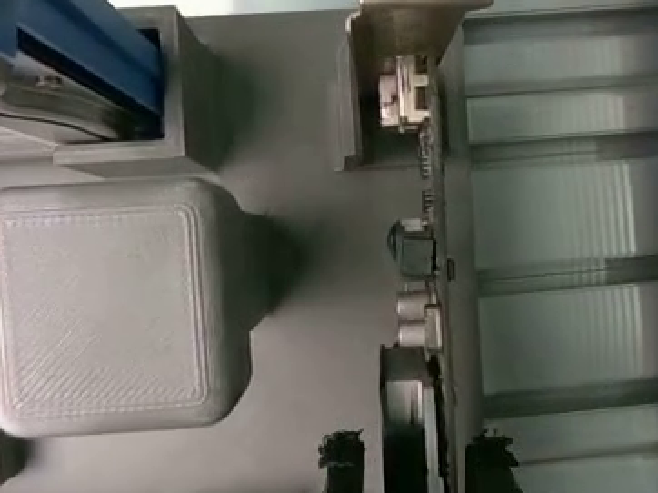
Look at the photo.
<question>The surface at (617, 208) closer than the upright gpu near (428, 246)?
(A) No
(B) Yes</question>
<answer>(A) No</answer>
